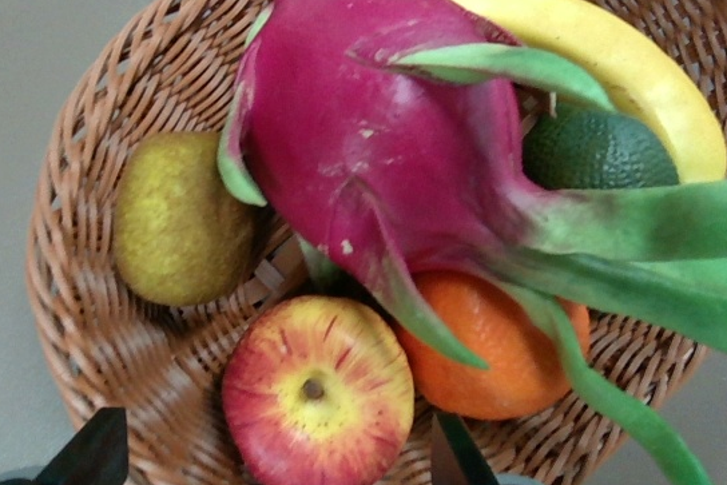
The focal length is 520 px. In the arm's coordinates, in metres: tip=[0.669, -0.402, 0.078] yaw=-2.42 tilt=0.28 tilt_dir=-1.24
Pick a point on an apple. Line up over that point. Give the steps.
Apple: at (318, 397)
Spot straight below the gripper: (279, 439)
Gap right in the picture ≈ 0.013 m
Gap up in the picture ≈ 0.014 m
Picture right, in the arm's axes = (cos(yaw), sin(yaw)) = (cos(-2.42), sin(-2.42)) = (-0.751, -0.661)
Picture up, in the arm's axes = (-sin(yaw), cos(yaw)) = (0.661, -0.751)
Move = gap right * picture right + gap up * picture up = 0.013 * (-0.751, -0.661) + 0.014 * (0.661, -0.751) = (-0.001, -0.019) m
Target = tip + move = (0.669, -0.402) + (-0.001, -0.019) = (0.668, -0.421) m
Distance to move = sqrt((-0.001)^2 + (-0.019)^2) = 0.019 m
Lined up before the move (within 0.02 m)? 0.019 < 0.02, so yes
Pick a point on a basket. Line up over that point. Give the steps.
Basket: at (138, 354)
Spot straight below the gripper: (279, 439)
Gap right in the picture ≈ -0.053 m
Gap up in the picture ≈ 0.028 m
Picture right, in the arm's axes = (cos(yaw), sin(yaw)) = (cos(-2.42), sin(-2.42)) = (-0.751, -0.661)
Picture up, in the arm's axes = (-sin(yaw), cos(yaw)) = (0.661, -0.751)
Move = gap right * picture right + gap up * picture up = -0.053 * (-0.751, -0.661) + 0.028 * (0.661, -0.751) = (0.058, 0.014) m
Target = tip + move = (0.669, -0.402) + (0.058, 0.014) = (0.727, -0.388) m
Distance to move = sqrt(0.058^2 + 0.014^2) = 0.060 m
Lined up before the move (within 0.02 m)? 0.060 >= 0.02, so no
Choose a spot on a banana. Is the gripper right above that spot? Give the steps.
Banana: at (648, 87)
Spot straight below the gripper: (279, 439)
Gap right in the picture ≈ 0.165 m
Gap up in the picture ≈ 0.138 m
Picture right, in the arm's axes = (cos(yaw), sin(yaw)) = (cos(-2.42), sin(-2.42)) = (-0.751, -0.661)
Picture up, in the arm's axes = (-sin(yaw), cos(yaw)) = (0.661, -0.751)
Move = gap right * picture right + gap up * picture up = 0.165 * (-0.751, -0.661) + 0.138 * (0.661, -0.751) = (-0.033, -0.213) m
Target = tip + move = (0.669, -0.402) + (-0.033, -0.213) = (0.636, -0.615) m
Distance to move = sqrt((-0.033)^2 + (-0.213)^2) = 0.216 m
Lined up (within 0.02 m)? 0.216 >= 0.02, so no
